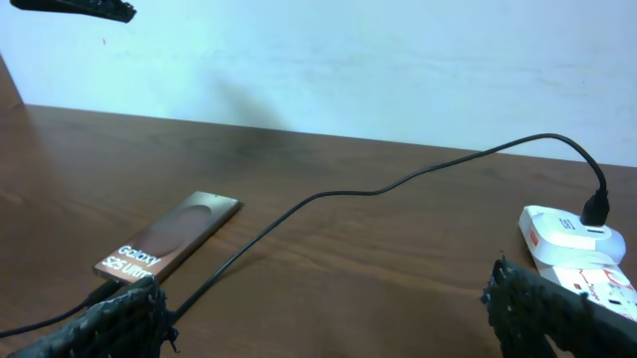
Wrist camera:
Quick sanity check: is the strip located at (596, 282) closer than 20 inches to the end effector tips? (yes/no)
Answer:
yes
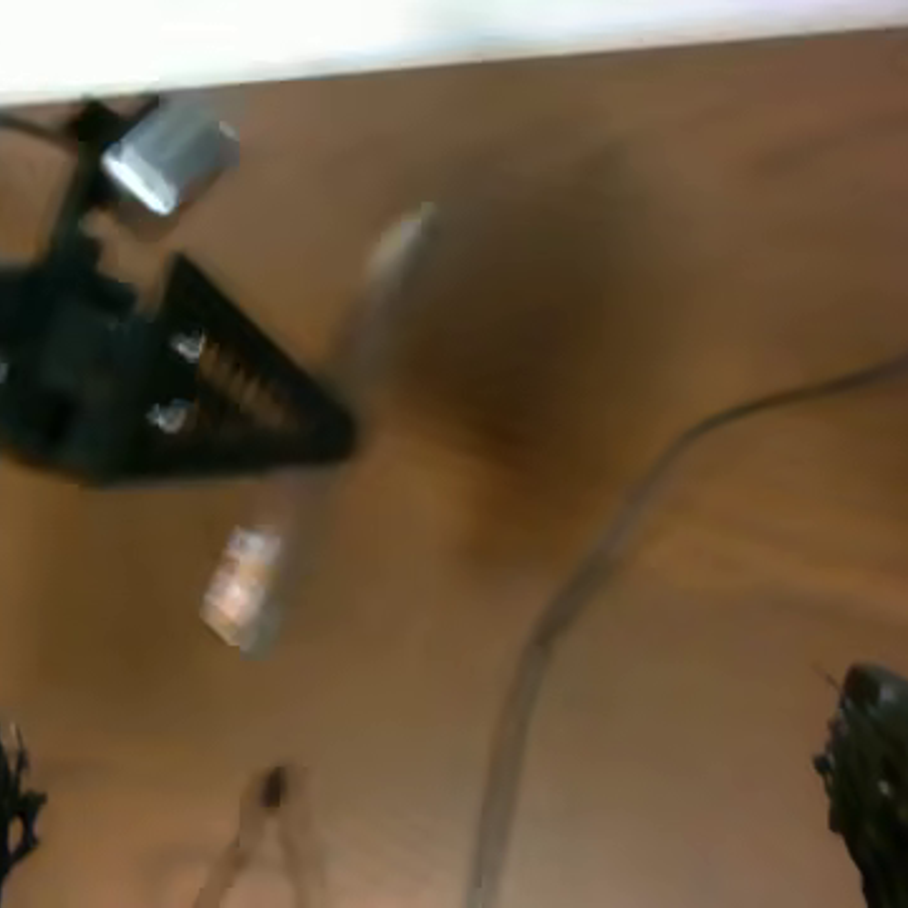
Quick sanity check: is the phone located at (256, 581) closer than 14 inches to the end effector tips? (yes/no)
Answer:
yes
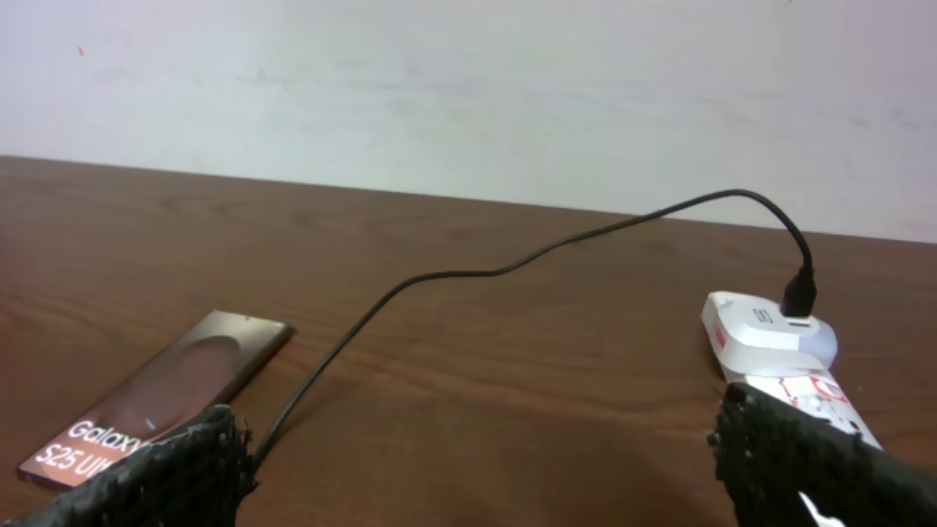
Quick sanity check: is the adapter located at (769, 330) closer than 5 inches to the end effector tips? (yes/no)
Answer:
no
